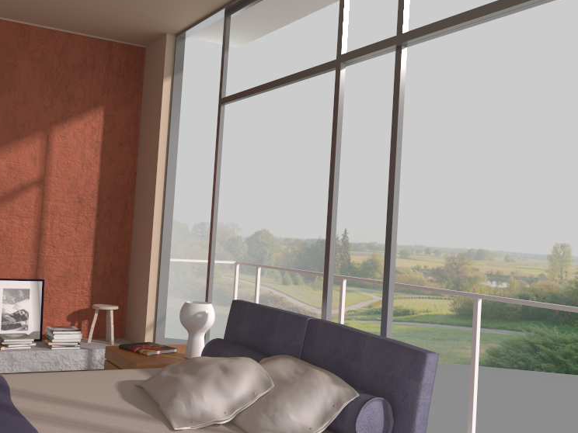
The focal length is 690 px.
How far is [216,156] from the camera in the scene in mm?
5487

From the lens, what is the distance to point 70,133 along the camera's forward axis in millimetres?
6419

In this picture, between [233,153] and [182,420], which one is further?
[233,153]

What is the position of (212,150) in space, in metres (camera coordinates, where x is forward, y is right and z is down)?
(23.70, -2.64, -2.27)

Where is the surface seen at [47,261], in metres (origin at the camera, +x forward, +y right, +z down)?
(6.32, -2.23, 0.42)

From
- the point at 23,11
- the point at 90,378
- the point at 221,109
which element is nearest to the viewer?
the point at 90,378

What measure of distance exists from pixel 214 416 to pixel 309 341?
0.69 m

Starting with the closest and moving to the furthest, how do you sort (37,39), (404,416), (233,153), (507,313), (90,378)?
(404,416), (90,378), (37,39), (507,313), (233,153)

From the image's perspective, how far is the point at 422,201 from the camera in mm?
22565

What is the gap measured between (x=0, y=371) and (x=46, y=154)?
6.50 feet

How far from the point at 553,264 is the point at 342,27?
19.8 meters

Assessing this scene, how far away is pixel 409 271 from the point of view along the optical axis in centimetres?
2253

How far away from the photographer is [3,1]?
18.6ft

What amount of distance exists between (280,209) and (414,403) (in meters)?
20.7

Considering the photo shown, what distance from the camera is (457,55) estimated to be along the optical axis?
22.6 meters

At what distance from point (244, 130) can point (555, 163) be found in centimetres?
1018

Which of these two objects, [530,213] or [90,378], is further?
[530,213]

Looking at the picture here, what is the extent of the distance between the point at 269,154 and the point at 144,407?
20604 mm

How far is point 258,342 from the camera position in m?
3.69

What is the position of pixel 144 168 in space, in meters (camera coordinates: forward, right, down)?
(6.57, -1.39, -0.47)

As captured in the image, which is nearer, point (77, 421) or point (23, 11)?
point (77, 421)

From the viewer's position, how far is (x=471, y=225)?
22305 mm

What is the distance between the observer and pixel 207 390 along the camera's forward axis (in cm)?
287
